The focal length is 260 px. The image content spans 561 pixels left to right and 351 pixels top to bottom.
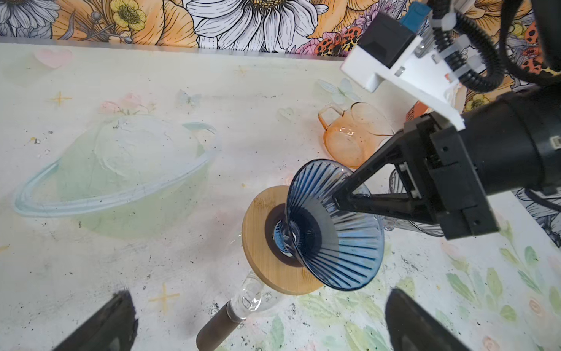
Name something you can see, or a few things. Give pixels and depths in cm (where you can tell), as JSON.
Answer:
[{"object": "clear glass pot", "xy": [253, 298]}, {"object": "blue glass dripper", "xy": [332, 233]}, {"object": "round wooden ring", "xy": [261, 252]}, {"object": "brown handle", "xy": [215, 329], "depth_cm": 24.1}]

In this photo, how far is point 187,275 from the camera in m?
0.316

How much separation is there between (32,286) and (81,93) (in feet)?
0.890

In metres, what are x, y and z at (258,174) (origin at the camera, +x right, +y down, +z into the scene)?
(-0.039, -0.002, 0.427)

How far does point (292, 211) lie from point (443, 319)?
333 mm

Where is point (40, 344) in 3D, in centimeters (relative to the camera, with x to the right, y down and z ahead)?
(-23.1, 15.2, 24.0)

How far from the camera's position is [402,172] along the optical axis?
0.201 meters

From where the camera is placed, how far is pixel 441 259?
47.6 cm

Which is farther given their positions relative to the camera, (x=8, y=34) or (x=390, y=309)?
(x=8, y=34)

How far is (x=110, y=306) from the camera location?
8.1 cm

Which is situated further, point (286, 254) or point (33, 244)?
point (33, 244)

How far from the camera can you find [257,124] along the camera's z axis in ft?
1.586

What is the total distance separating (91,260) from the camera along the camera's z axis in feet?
0.936

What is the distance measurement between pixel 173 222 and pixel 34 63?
1.136 ft

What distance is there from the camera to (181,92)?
18.02 inches

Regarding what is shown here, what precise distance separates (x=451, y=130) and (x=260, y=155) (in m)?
0.324

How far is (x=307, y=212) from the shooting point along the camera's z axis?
253 mm

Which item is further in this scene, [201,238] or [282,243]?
[201,238]
